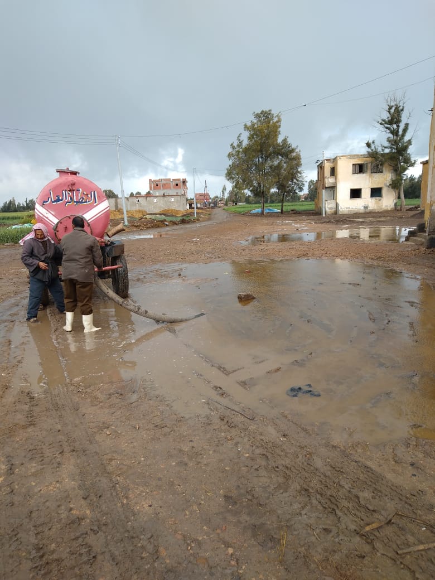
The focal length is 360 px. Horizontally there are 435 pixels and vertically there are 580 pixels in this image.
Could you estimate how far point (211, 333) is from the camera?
5297 mm

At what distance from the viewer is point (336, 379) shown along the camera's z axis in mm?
3758

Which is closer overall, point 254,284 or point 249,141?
point 254,284

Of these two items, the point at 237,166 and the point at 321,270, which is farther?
the point at 237,166

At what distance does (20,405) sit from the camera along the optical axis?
3.51m

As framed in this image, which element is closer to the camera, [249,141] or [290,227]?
[290,227]

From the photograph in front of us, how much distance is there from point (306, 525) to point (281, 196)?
2031 inches

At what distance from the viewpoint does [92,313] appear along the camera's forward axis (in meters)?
6.20

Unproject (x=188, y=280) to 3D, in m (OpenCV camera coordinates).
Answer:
(-0.72, -0.23, 8.93)

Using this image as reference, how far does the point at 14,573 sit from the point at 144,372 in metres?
2.36

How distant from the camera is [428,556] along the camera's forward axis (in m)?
1.86

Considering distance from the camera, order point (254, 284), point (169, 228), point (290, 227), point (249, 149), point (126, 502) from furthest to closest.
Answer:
point (249, 149)
point (169, 228)
point (290, 227)
point (254, 284)
point (126, 502)

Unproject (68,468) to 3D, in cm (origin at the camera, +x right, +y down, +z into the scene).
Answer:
(-108, 129, 260)

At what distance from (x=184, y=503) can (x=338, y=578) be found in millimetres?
938

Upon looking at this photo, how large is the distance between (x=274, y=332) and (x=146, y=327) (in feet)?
6.57

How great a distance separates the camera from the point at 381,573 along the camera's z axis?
5.87 feet

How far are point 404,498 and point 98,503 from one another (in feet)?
6.28

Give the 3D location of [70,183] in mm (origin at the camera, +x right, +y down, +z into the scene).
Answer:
(-2795, -2032, 6820)

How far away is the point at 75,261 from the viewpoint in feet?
17.9

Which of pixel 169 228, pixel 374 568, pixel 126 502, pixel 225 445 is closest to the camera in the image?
pixel 374 568

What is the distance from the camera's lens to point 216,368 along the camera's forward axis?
4.15m

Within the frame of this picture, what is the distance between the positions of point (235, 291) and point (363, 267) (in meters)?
3.89

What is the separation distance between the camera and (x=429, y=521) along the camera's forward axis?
81.1 inches
